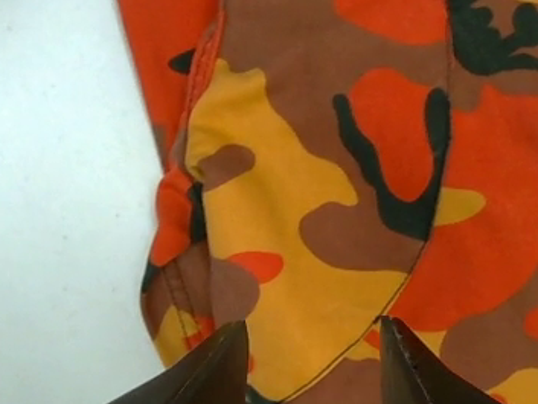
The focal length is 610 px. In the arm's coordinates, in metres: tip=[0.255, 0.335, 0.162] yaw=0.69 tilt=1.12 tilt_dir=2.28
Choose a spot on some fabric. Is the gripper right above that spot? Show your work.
Fabric: pixel (453, 179)
Going straight down, the gripper lands at: (336, 365)
Error right in the image ≈ 0.050 m
Error up in the image ≈ 0.075 m
Image right, in the arm's axes = (cos(yaw), sin(yaw)) = (cos(0.69), sin(0.69)) = (0.771, 0.637)
Image up, in the arm's axes = (-sin(yaw), cos(yaw)) = (-0.637, 0.771)
Move = error right * image right + error up * image up = 0.050 * (0.771, 0.637) + 0.075 * (-0.637, 0.771) = (-0.009, 0.090) m
New position = tip + move = (0.255, 0.335) + (-0.009, 0.090) = (0.246, 0.425) m
Length of the move = sqrt((-0.009)^2 + 0.090^2) = 0.090 m
Lined up (within 0.02 m)? 0.090 >= 0.02, so no
